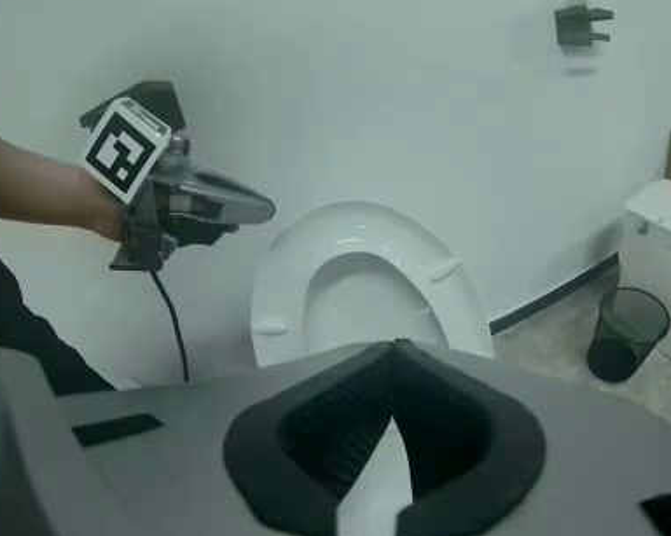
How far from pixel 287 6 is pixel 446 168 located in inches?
20.21

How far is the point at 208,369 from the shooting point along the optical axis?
882mm

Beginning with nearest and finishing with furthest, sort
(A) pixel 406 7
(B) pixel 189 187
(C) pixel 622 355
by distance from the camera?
(B) pixel 189 187, (A) pixel 406 7, (C) pixel 622 355

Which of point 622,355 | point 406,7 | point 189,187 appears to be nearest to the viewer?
point 189,187

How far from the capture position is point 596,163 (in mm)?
579

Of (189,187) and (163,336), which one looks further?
(163,336)

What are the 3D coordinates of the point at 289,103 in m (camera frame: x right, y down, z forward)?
(-0.108, -0.329, 0.483)

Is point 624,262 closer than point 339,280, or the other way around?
point 339,280

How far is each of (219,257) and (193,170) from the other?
41.5 cm

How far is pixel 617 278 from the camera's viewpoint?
0.82 metres

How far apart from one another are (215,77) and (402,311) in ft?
1.87

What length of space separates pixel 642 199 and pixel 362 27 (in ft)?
3.34

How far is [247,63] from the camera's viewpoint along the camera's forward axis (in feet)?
1.42

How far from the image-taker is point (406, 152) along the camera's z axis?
55.1 cm

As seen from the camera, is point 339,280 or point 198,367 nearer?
point 339,280

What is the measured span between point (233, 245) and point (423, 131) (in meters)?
0.53

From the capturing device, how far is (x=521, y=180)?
0.60 meters

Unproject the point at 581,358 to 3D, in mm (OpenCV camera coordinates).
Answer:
(853, 385, 711)

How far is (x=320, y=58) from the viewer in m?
0.43

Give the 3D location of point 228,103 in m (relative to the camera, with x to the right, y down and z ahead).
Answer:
(-0.237, -0.322, 0.476)

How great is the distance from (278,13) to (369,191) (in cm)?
43.5

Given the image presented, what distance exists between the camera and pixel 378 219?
0.36 metres

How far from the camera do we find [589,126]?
50.8 centimetres
